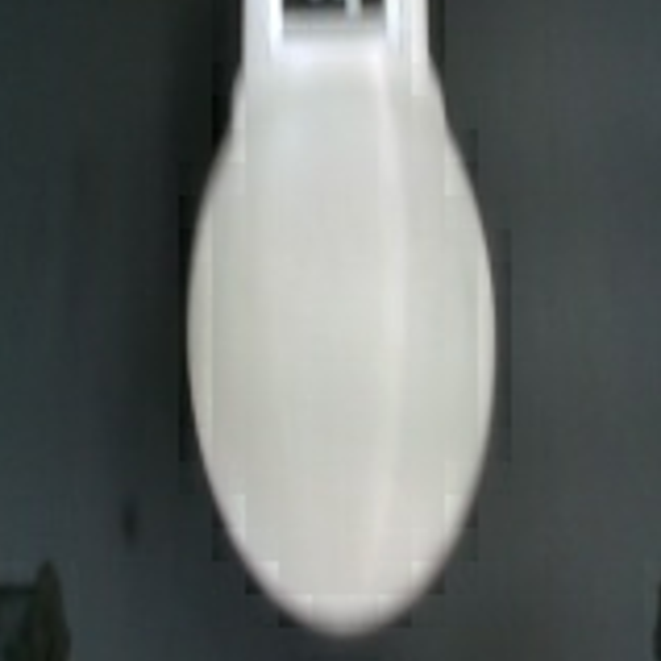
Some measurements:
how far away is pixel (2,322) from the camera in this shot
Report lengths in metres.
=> It's about 0.150 m away.
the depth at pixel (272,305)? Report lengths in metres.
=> Around 0.110 m.
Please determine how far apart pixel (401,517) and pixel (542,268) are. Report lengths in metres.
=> ~0.076 m
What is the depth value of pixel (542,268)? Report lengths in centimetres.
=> About 16.7 cm from the camera.
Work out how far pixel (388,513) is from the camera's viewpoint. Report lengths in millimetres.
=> The depth is 108 mm.
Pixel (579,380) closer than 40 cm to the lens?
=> yes
